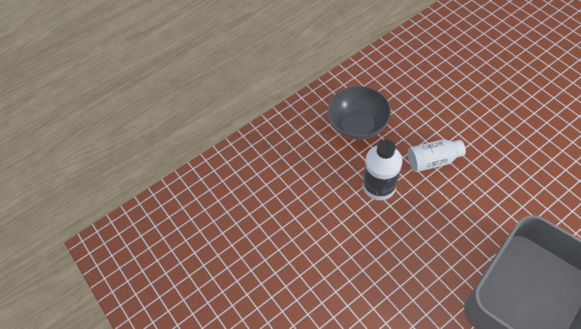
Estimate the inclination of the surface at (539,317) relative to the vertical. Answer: roughly 90°
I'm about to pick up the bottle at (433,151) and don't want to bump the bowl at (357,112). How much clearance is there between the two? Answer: roughly 59 millimeters
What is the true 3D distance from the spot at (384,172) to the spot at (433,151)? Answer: roughly 131 millimeters
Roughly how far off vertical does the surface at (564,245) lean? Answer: roughly 0°
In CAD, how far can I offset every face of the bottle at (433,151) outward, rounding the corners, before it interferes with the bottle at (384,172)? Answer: roughly 39 millimeters
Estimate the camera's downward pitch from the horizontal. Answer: roughly 59°
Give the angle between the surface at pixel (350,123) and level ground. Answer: roughly 0°
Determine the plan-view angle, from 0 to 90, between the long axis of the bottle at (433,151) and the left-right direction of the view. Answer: roughly 14°
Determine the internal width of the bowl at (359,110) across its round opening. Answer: roughly 115 millimeters
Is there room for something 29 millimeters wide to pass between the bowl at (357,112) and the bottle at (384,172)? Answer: yes
